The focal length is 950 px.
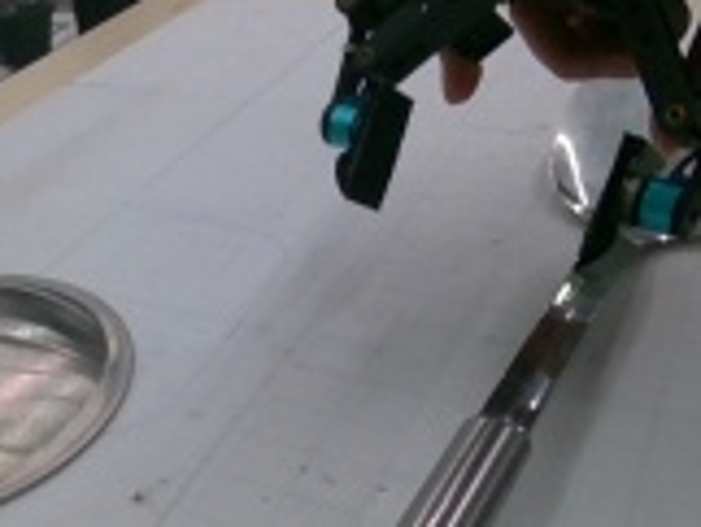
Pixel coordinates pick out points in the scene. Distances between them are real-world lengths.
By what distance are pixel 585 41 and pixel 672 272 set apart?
0.112m

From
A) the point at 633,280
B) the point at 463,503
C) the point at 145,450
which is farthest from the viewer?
the point at 633,280

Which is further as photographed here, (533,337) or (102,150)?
(102,150)

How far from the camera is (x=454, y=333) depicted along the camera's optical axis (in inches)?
14.19

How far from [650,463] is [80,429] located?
0.185 m

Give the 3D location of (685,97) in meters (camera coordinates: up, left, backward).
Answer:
(0.044, -0.090, -0.275)

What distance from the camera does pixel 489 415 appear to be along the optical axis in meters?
0.299

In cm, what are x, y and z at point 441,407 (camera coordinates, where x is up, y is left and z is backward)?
(-4.9, -3.0, -32.3)

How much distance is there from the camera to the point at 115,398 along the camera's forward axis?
1.073 feet

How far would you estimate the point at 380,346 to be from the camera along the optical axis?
0.354m

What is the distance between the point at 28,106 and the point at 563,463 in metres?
0.413

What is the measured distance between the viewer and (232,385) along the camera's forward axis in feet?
1.102

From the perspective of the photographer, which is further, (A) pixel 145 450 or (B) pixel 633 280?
(B) pixel 633 280

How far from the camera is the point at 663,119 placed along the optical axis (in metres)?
0.281

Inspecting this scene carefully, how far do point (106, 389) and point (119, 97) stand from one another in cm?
29.2

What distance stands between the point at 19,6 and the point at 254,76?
2.091 metres

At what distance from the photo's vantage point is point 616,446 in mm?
306

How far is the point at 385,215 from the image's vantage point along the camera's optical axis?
17.24 inches

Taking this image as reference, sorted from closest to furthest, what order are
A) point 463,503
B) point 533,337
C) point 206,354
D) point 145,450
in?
1. point 463,503
2. point 145,450
3. point 533,337
4. point 206,354

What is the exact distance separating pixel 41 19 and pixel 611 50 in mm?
2403

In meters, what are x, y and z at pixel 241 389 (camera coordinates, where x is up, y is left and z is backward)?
(-0.045, 0.039, -0.334)

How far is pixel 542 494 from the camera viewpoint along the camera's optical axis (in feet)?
0.947

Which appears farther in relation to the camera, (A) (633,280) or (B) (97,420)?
(A) (633,280)
